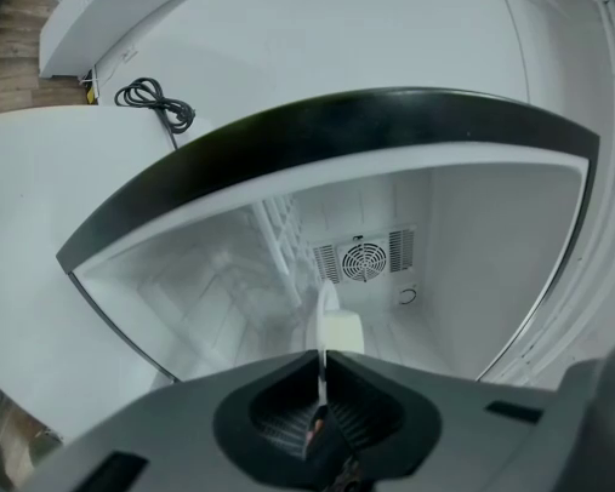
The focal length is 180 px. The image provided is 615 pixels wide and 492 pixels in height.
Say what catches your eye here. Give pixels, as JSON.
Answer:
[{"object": "thin plate", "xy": [328, 299]}]

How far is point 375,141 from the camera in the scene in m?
0.056

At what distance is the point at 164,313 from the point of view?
17.6cm

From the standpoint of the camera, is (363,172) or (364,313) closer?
(363,172)

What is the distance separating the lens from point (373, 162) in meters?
0.061

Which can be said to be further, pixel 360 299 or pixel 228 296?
pixel 360 299

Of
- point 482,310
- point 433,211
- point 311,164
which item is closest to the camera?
point 311,164

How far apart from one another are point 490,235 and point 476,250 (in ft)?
0.113

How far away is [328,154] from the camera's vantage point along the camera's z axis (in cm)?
6.0

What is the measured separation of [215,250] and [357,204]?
9.73 inches

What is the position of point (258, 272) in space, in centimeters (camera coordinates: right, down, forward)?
(-9.2, 4.8, 33.9)

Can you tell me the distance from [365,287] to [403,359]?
0.540 ft

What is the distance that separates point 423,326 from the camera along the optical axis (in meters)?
0.332

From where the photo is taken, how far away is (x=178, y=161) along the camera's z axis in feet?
0.200

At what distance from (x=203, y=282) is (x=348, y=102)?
0.288 m

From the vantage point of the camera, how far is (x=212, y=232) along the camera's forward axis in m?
0.295

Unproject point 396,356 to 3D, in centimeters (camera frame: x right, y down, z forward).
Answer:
(17.3, 22.0, 29.9)

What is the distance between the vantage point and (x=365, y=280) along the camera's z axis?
1.103 ft
